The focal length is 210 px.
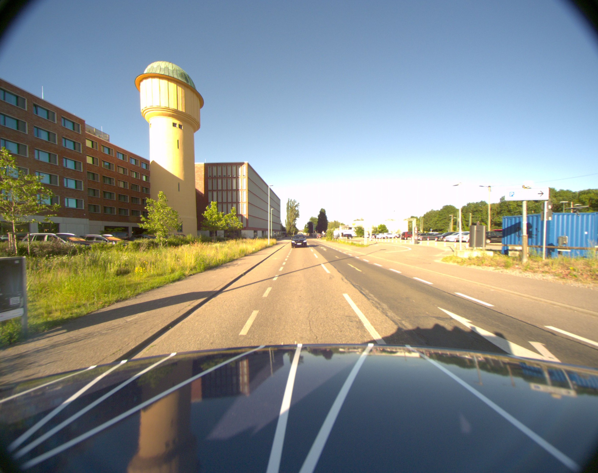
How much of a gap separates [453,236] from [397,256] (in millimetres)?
22687

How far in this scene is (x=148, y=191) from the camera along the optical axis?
53.1m

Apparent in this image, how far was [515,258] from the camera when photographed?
9632 millimetres

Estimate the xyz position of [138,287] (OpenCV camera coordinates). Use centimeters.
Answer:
(-517, 154, 670)

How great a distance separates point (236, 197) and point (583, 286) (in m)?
58.4

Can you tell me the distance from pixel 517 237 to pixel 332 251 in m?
12.4

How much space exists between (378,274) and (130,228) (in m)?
57.5

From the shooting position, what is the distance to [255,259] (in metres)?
14.5

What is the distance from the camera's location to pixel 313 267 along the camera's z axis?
10.4m

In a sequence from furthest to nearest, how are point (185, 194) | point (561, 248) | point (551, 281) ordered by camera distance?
1. point (185, 194)
2. point (561, 248)
3. point (551, 281)

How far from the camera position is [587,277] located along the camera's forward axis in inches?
260

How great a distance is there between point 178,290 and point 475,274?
10.8 metres

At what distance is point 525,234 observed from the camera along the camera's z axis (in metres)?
11.2

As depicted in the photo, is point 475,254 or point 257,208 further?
point 257,208

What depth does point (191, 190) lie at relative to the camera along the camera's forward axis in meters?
45.8

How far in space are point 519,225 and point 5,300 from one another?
60.9ft

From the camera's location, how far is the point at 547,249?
10198 mm

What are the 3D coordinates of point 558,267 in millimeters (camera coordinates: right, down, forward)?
(9208, 1026, 7480)

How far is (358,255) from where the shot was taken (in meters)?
17.0

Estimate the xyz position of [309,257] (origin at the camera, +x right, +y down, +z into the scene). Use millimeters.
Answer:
(676, 1313, 14636)

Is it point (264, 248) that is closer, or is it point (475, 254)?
point (475, 254)

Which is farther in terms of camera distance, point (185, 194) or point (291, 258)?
point (185, 194)

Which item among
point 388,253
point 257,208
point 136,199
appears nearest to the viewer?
point 388,253
